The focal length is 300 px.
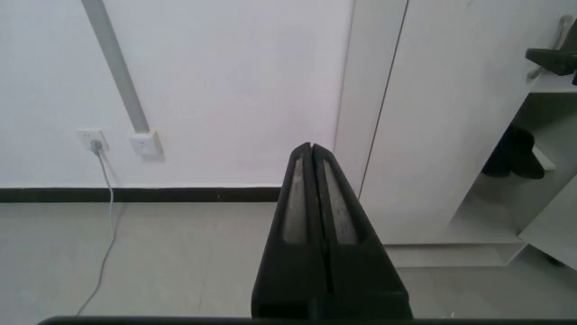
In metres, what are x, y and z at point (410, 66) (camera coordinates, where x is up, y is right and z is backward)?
(0.132, 0.167, -0.385)

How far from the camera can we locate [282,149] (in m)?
0.782

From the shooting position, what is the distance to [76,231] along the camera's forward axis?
2.684 feet

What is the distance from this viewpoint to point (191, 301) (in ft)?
2.297

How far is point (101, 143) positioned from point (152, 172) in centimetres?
14.7

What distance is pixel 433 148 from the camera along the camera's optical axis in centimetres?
48.6

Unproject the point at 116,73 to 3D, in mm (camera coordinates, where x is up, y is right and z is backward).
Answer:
(196, -358, -619)

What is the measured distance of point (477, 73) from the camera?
15.69 inches

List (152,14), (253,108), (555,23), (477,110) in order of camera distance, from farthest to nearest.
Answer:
(253,108)
(152,14)
(477,110)
(555,23)

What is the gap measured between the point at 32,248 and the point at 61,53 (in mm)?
537

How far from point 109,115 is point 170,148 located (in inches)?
6.26

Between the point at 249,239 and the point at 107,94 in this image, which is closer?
the point at 107,94

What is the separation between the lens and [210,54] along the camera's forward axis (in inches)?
24.17

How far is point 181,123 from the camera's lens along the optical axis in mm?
719

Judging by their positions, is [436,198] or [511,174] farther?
[511,174]

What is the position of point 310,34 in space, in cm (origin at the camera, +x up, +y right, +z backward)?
(26.6, 5.2, -59.4)

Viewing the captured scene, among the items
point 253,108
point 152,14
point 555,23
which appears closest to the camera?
point 555,23

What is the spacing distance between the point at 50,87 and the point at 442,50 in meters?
0.781

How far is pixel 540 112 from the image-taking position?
2.062 ft

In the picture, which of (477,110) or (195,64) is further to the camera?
(195,64)

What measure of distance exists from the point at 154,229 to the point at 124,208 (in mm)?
127

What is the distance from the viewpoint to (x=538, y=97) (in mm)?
631

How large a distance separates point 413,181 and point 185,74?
52.0cm
